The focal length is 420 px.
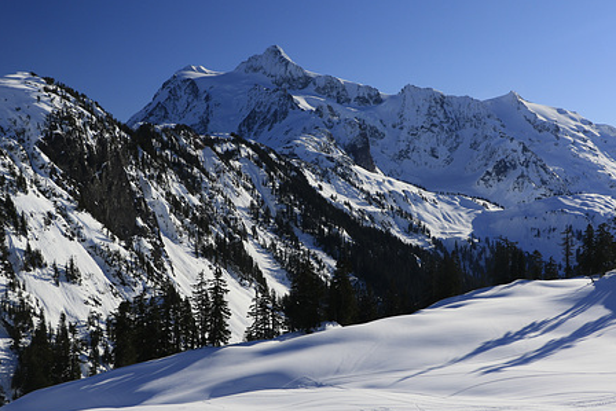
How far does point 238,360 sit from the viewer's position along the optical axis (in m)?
34.9

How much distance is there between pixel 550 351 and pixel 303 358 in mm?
16985

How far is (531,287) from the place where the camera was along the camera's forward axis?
53543 millimetres

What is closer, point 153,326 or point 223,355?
point 223,355

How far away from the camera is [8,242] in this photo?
255ft

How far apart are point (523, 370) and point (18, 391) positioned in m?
63.7

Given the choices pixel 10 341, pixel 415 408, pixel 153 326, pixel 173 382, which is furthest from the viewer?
pixel 10 341

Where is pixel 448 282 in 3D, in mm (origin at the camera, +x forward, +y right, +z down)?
(69271, 22158, 12090)

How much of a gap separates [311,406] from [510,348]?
1931 cm

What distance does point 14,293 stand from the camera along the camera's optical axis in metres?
71.2

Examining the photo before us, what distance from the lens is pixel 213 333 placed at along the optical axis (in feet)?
162

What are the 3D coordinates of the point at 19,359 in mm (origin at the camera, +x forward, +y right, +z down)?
(61881, -42421, 22581)

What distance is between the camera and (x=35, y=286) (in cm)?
7635

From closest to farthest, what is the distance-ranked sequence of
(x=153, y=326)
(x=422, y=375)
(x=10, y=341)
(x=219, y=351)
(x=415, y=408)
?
(x=415, y=408) < (x=422, y=375) < (x=219, y=351) < (x=153, y=326) < (x=10, y=341)

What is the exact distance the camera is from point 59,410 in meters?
30.4

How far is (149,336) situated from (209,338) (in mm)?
7063

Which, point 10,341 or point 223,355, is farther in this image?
point 10,341

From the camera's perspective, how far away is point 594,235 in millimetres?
75574

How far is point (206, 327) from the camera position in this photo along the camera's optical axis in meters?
49.6

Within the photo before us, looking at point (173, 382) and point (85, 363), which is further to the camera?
point (85, 363)

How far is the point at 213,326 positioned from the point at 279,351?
16.2 m

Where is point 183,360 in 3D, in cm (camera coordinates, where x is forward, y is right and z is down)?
(3672, -1073, 1326)

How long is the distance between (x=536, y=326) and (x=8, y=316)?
7441 cm
